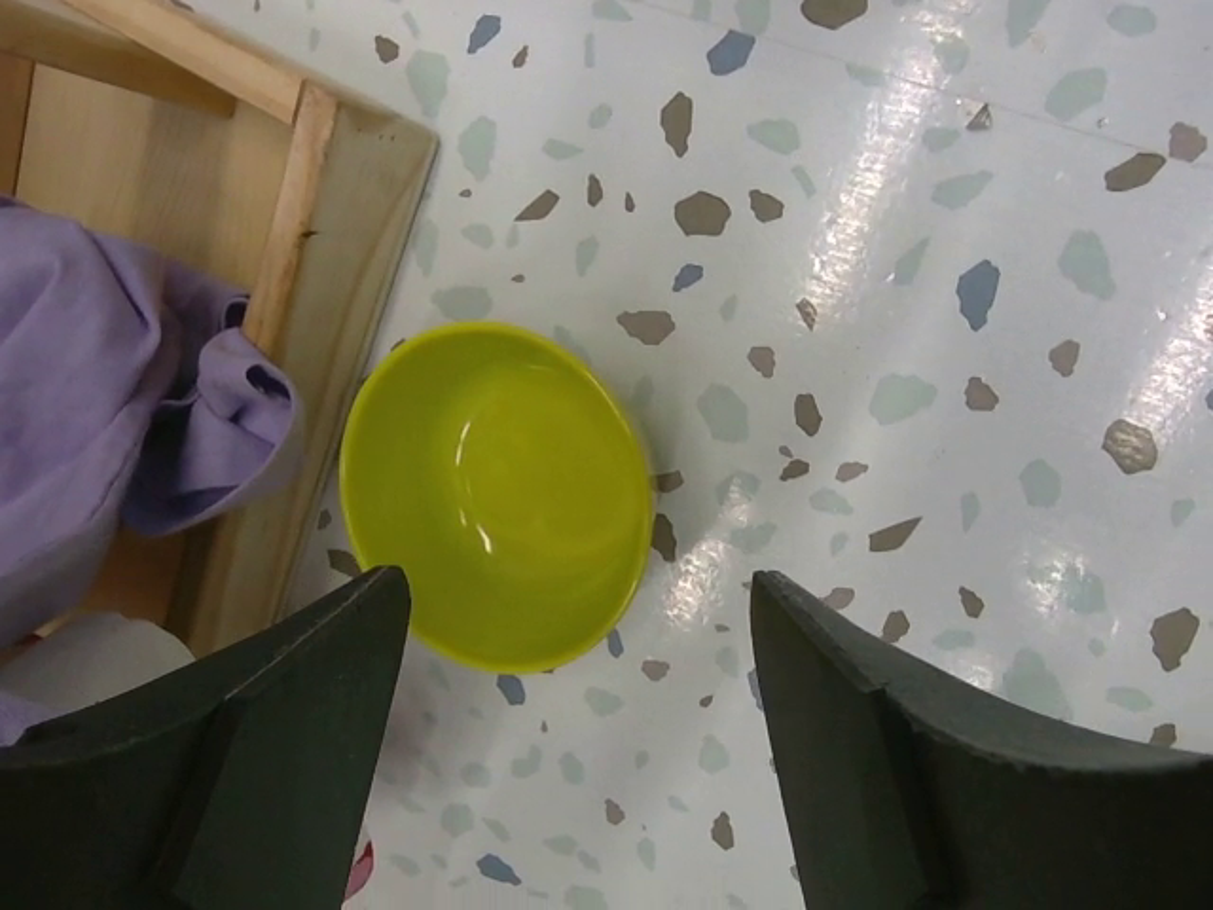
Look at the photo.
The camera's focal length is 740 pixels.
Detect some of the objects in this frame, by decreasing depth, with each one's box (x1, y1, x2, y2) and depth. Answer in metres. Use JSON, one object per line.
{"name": "wooden box", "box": [0, 0, 436, 654], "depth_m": 0.323}
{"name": "yellow-green bowl", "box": [339, 322, 654, 673], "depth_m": 0.277}
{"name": "purple cloth", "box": [0, 197, 301, 646], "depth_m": 0.243}

